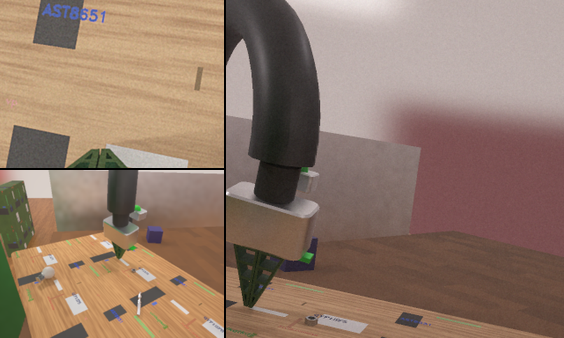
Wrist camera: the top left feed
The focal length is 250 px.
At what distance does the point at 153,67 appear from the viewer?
143mm

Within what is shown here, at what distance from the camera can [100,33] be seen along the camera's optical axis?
0.149 metres

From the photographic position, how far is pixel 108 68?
0.147 metres

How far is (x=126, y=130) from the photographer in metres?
0.144

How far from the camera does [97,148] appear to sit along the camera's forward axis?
0.146 meters

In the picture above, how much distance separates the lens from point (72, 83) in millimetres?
150

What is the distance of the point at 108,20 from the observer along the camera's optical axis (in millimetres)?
148

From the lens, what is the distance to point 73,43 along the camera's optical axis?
15.1cm

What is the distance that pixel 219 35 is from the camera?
13.7 cm

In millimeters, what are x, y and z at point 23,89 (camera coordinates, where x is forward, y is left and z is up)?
(155, 54, -3)

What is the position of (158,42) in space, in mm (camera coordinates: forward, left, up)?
(143, -27, 24)
